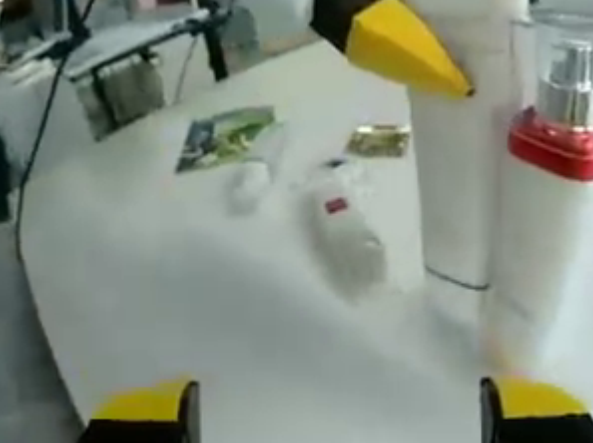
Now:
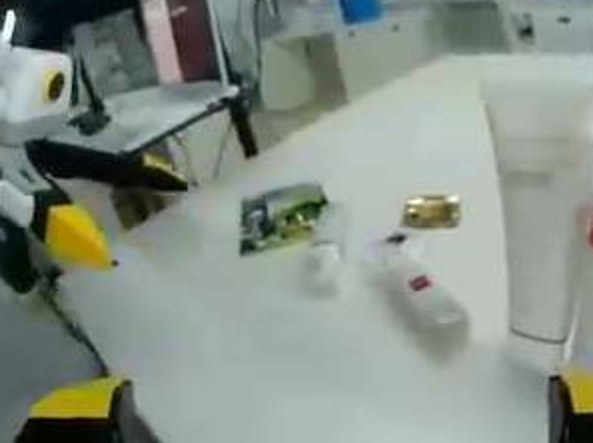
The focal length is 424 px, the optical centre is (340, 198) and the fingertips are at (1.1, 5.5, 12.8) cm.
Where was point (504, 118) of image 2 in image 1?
out of view
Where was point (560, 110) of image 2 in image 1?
out of view
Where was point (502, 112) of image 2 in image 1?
out of view
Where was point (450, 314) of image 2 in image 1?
[363, 242]
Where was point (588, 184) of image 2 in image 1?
[512, 72]
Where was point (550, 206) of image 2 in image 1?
[469, 103]
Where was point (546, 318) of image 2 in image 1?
[466, 256]
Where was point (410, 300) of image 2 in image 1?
[324, 223]
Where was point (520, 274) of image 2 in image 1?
[434, 193]
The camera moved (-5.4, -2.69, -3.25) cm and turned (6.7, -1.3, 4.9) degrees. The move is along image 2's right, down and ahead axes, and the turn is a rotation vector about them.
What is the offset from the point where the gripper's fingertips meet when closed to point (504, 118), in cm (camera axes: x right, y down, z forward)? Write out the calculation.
Same point in image 1: out of view, so can't triangulate
Estimated depth: about 19.2 cm
Right of the camera: about 7.9 cm
Down from the camera: about -3.9 cm
Offset = (right, down, depth) - fingertips = (7.9, -3.9, 19.2) - (1.1, 5.5, 12.8) = (6.8, -9.4, 6.4) cm
If I closed now, would that point be between the fingertips? no
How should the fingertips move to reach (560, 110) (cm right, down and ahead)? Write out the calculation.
Same point in image 1: out of view, so can't triangulate
Estimated depth: about 17.3 cm
Right of the camera: about 10.1 cm
Down from the camera: about -4.0 cm
Offset = (right, down, depth) - fingertips = (10.1, -4.0, 17.3) - (1.1, 5.5, 12.8) = (9.0, -9.5, 4.5) cm
If I closed now, would that point be between the fingertips? no
